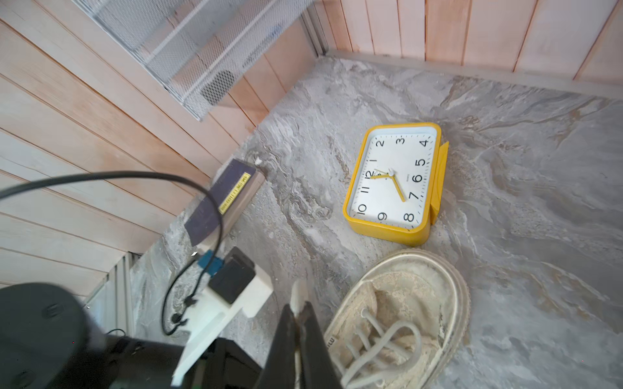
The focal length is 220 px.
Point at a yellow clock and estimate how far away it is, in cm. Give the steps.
Location: (392, 201)
Edges: (384, 239), (410, 123)
Size in the image = √((410 - 384)² + (239 - 123)²) = 119 px
True size ≈ 15.1 cm
Depth = focal length × true size / size in the image = 220 × 15.1 / 119 = 27.9 cm
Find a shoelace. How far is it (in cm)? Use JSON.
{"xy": [388, 371], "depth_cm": 17.4}
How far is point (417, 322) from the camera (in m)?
0.20
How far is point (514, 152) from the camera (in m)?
0.26
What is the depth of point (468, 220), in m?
0.25
